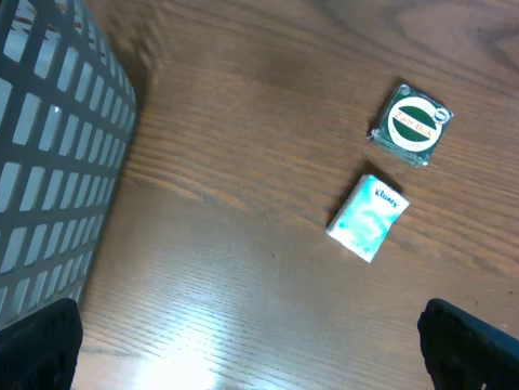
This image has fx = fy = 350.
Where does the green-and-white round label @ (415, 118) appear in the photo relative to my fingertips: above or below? Above.
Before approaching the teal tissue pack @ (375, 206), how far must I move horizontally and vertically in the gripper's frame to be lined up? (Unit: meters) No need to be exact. Right by 0.13 meters, down by 0.09 meters.
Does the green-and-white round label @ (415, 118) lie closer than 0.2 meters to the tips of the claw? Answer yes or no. No.
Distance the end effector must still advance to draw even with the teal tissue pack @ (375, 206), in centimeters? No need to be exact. 24 centimeters.
